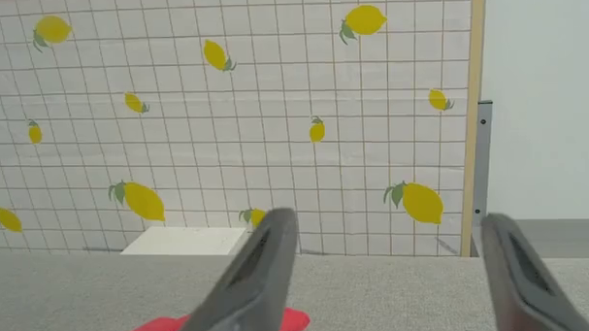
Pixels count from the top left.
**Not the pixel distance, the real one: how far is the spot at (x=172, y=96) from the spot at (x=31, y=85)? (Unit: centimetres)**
29.7 cm

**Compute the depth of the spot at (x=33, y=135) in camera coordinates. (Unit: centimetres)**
110.2 cm

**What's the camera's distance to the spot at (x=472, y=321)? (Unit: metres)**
0.348 m

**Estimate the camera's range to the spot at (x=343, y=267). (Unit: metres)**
0.455 m

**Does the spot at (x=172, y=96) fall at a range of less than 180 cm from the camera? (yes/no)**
yes

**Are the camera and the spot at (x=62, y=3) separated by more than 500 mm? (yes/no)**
yes

